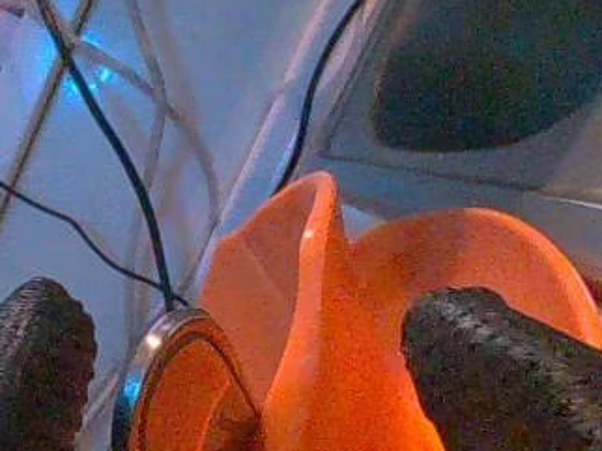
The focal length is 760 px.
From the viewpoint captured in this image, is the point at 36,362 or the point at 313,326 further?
the point at 313,326

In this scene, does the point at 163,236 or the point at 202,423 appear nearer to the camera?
the point at 202,423

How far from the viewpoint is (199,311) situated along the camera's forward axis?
118 millimetres

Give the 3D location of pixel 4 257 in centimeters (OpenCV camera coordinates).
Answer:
(-23.2, 2.5, 57.0)

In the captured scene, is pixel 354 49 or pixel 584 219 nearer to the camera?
pixel 584 219

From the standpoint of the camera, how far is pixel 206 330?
0.398 ft

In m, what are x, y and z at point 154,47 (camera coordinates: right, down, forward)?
(-0.112, -0.136, 0.578)

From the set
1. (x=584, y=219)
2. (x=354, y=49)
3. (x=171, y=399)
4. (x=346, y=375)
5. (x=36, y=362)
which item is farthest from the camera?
(x=354, y=49)

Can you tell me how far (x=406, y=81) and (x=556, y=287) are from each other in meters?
0.347

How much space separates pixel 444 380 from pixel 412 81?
419mm

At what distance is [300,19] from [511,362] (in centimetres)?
53.8

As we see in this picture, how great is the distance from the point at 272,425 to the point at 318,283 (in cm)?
3.3

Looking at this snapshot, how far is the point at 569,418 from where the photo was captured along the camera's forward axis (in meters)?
0.074

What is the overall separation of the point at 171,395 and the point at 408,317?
0.123 ft

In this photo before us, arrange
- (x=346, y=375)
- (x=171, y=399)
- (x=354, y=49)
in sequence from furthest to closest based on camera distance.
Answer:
(x=354, y=49), (x=346, y=375), (x=171, y=399)

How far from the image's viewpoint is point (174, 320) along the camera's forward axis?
0.368 ft

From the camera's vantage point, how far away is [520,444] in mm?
80

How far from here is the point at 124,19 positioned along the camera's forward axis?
0.569m

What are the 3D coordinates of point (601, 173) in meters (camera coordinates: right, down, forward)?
(0.069, -0.012, 0.185)

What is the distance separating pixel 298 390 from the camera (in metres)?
0.139

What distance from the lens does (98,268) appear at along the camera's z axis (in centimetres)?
58.0

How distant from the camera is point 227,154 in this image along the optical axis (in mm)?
601
